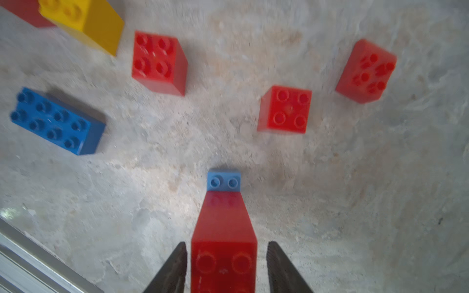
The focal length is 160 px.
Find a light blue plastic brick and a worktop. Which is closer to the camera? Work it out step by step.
Light blue plastic brick: pixel (224, 180), depth ≈ 15.1 cm
Worktop: pixel (355, 203), depth ≈ 17.7 cm
Comparison: 15.1 < 17.7
Answer: light blue plastic brick
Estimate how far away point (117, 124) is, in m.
0.165
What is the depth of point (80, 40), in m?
0.146
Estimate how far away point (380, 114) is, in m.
0.169
